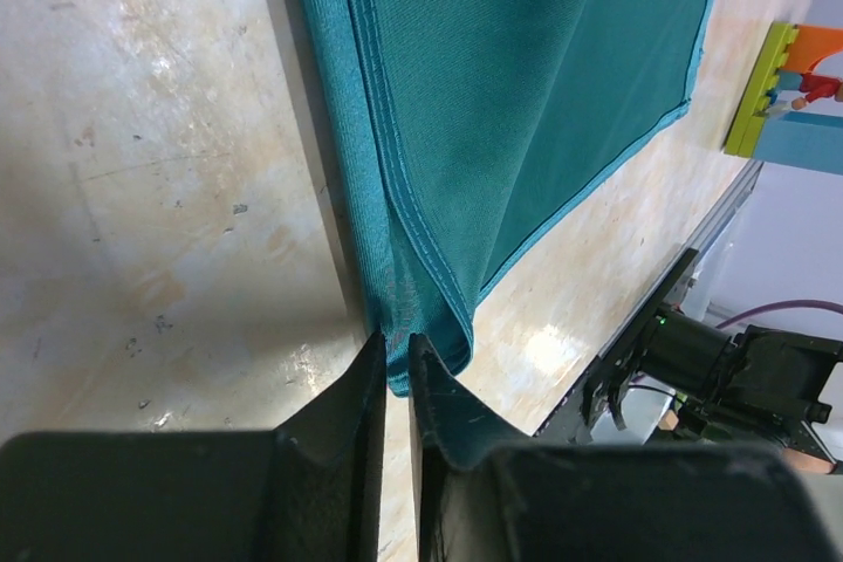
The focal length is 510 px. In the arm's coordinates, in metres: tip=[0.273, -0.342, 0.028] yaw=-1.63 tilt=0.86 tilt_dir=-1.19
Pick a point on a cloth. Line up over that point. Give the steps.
Cloth: at (498, 96)
Going straight down, the gripper lands at: (392, 343)
Offset right in the picture: about 0.047 m
Offset up in the picture: about 0.063 m
Picture right, in the arm's axes = (cos(yaw), sin(yaw)) = (cos(-1.63), sin(-1.63)) = (-0.059, -0.998)
Picture up, in the arm's axes = (-sin(yaw), cos(yaw)) = (0.998, -0.059)
Move = offset right * picture right + offset up * picture up = 0.047 * (-0.059, -0.998) + 0.063 * (0.998, -0.059) = (0.060, -0.051) m
Goal = tip + move = (0.273, -0.342) + (0.060, -0.051) = (0.333, -0.393) m
Distance to move = sqrt(0.060^2 + (-0.051)^2) = 0.079 m
Lined up before the move (within 0.02 m)? 0.079 >= 0.02, so no
